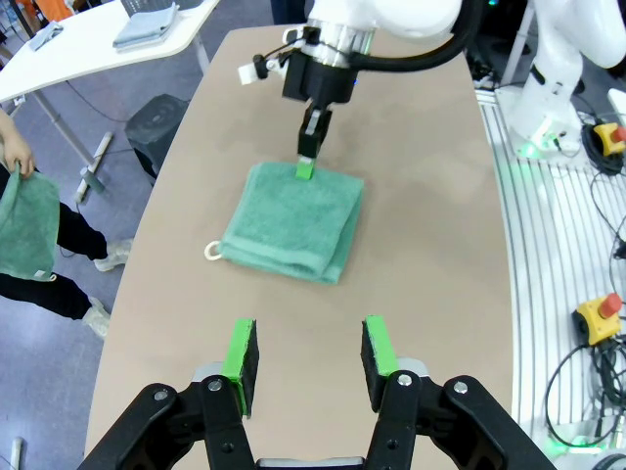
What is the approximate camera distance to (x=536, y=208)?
0.650 meters

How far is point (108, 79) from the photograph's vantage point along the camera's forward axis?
227.7 cm

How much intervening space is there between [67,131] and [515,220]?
2118mm

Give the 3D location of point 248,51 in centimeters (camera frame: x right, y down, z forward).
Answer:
(-14.6, -45.9, 75.5)

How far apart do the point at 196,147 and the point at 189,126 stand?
6.6cm

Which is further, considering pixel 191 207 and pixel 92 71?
pixel 92 71

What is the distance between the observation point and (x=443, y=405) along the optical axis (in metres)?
0.096

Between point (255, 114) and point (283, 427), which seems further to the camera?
point (255, 114)

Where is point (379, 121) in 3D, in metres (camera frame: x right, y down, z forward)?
(0.124, -0.219, 0.606)

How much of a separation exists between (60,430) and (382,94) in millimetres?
1792

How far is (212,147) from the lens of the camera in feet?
2.029

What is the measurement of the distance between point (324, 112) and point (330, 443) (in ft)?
1.360

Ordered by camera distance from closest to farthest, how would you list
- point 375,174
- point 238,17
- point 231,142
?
point 375,174 → point 231,142 → point 238,17

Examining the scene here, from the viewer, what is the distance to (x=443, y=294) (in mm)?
458

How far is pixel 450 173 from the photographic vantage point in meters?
0.544

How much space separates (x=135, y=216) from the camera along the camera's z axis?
5.450ft

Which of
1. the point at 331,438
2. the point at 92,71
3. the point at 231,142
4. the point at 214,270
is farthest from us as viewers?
the point at 92,71

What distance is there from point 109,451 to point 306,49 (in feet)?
1.451

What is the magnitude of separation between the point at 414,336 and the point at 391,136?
34.2cm

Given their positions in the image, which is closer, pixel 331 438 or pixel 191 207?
pixel 331 438

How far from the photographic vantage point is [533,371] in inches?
20.20

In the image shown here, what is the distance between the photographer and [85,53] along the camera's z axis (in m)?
0.920

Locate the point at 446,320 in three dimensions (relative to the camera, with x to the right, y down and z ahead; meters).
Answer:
(0.182, 0.102, 0.442)
